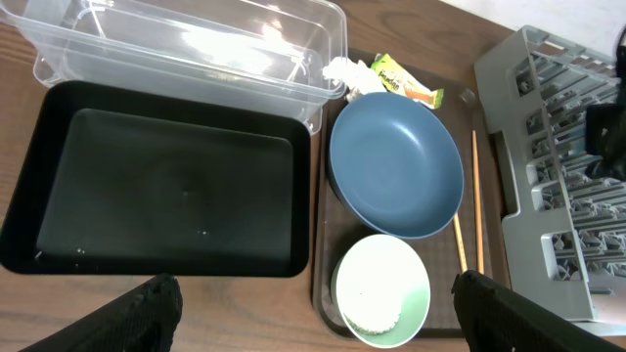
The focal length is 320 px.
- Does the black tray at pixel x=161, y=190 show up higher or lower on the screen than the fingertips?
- In the picture, the black tray at pixel x=161, y=190 appears higher than the fingertips.
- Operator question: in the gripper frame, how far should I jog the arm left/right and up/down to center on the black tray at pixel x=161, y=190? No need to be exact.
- It's 0.17 metres to the left and 0.09 metres down in the gripper's frame.
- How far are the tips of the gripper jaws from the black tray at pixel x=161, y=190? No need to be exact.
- The black tray at pixel x=161, y=190 is 0.30 metres away.
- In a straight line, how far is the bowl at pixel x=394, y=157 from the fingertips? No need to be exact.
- About 0.39 metres straight-line.
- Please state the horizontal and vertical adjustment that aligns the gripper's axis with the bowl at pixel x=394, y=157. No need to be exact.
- To line the gripper up with the bowl at pixel x=394, y=157 in its own frame, it should move 0.11 metres to the right and 0.11 metres down.
